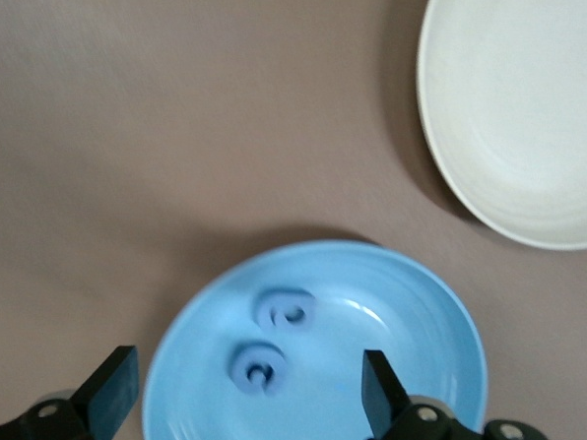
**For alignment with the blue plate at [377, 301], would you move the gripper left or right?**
I'm going with right.

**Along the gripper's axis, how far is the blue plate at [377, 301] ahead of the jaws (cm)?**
6.5 cm.

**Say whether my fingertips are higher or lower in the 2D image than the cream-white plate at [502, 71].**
The fingertips are lower in the 2D image.

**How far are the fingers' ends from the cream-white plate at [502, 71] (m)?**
0.212 m away.

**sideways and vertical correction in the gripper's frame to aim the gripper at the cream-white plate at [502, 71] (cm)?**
Move the gripper 14.1 cm right and 14.4 cm up.

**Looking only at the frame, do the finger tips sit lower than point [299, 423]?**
No.

